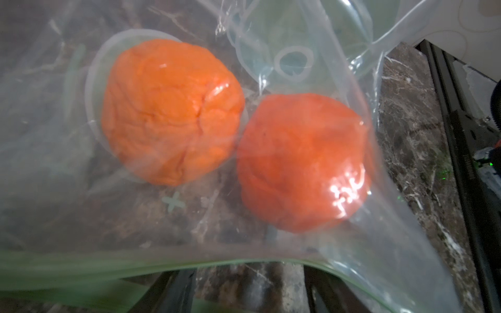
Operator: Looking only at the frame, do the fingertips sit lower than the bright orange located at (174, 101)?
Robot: Yes.
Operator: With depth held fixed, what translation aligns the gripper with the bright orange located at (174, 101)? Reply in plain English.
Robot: 1.2 inches left and 2.9 inches up should do it.
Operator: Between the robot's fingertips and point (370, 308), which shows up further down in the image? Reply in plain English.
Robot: In the image, point (370, 308) appears further down.
